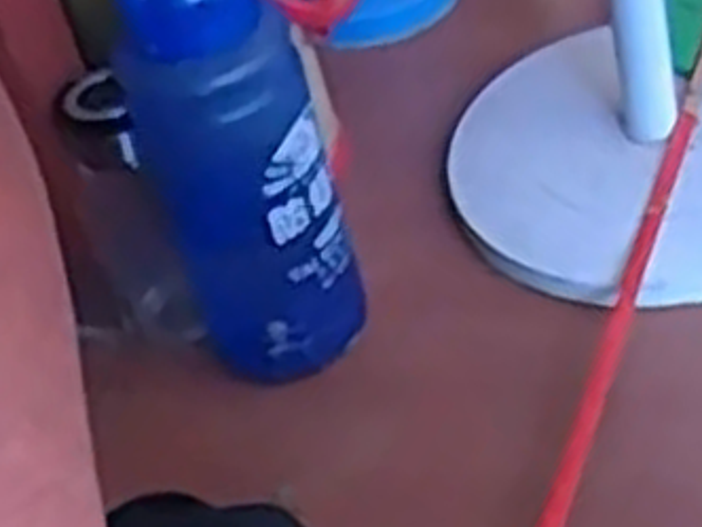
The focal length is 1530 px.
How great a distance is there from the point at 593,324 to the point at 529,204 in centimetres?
11.7

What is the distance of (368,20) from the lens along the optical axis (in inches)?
50.03

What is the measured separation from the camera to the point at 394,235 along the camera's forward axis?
44.55 inches

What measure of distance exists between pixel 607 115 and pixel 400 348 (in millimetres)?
232

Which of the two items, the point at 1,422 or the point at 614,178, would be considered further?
the point at 614,178

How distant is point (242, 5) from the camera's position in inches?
34.86

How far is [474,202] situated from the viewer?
108.6 centimetres

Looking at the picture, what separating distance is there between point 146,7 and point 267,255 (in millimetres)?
172

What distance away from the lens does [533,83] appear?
1.162 m

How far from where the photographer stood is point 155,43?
0.867 m

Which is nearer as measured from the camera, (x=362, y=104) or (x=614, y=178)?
(x=614, y=178)

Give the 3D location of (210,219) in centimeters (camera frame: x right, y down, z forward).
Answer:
(-7.9, -2.7, 91.5)

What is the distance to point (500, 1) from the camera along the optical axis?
1339 mm

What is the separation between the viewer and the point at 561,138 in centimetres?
111.8

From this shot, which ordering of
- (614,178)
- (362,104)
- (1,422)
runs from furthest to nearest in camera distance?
(362,104) → (614,178) → (1,422)

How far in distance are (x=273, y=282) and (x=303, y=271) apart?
0.020 metres

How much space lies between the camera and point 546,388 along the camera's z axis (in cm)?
97.4

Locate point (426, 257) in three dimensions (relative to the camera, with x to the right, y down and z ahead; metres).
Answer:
(0.054, -0.005, 1.112)

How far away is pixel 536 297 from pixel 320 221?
0.173m

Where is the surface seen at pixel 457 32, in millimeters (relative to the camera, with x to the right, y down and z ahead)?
(91, -199, 1318)

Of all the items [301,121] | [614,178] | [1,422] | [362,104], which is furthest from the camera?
[362,104]

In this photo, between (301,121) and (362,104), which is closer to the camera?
(301,121)

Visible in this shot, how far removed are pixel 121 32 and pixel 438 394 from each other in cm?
31.4
